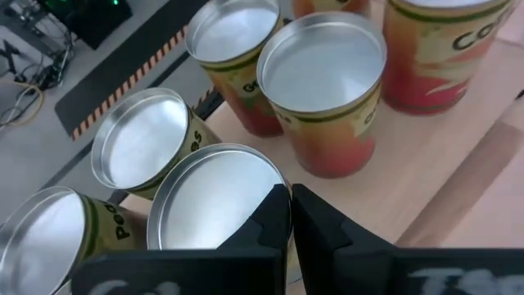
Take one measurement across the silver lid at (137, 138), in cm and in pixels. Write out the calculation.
Real size ≈ 6.7 cm
Edge pixels: (98, 179), (180, 96)
Size in the image = sqrt((180 - 98)^2 + (179 - 96)^2) = 117 px
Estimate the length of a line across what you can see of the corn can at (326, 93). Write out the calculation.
Real size ≈ 6.5 cm
Edge pixels: (260, 85), (378, 100)
Size in the image = sqrt((378 - 260)^2 + (100 - 85)^2) = 119 px
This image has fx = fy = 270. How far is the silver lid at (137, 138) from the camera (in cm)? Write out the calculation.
Depth = focal length * real size / size in the image = 270 * 6.7 / 117 = 15.5 cm
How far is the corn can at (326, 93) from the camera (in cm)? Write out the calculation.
Depth = focal length * real size / size in the image = 270 * 6.5 / 119 = 14.7 cm
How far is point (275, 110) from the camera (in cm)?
15.0
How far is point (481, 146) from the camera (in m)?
0.23
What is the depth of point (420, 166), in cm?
20.1
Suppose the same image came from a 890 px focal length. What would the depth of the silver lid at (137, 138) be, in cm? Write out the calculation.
Depth = focal length * real size / size in the image = 890 * 6.7 / 117 = 51.0 cm
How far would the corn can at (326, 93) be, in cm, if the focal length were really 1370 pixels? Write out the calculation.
Depth = focal length * real size / size in the image = 1370 * 6.5 / 119 = 74.8 cm
